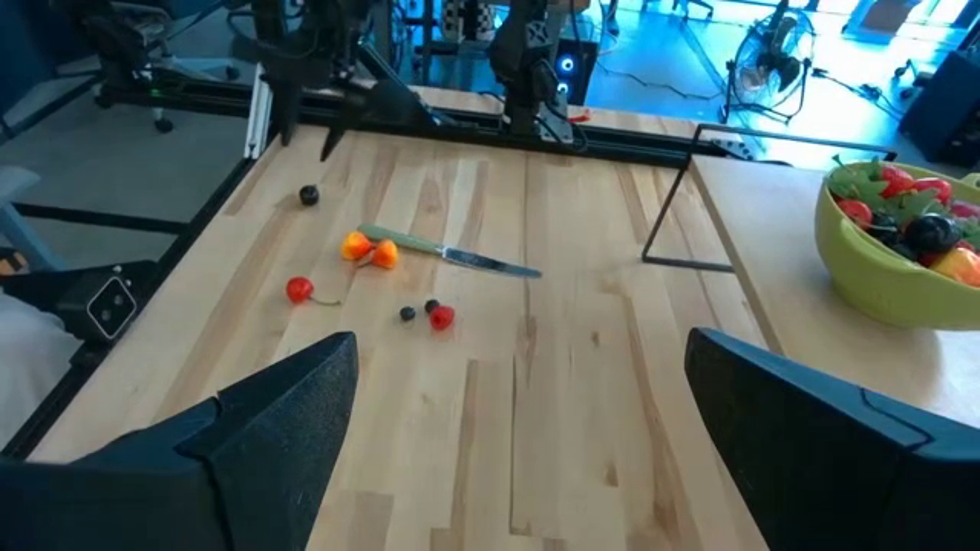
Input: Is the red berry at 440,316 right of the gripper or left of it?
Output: left
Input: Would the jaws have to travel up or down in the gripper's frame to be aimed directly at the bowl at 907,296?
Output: down
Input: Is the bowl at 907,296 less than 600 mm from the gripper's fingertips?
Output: yes
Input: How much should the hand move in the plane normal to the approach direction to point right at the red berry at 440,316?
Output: left by 6 cm, then down by 15 cm
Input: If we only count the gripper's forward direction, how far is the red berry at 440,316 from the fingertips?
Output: 35 cm
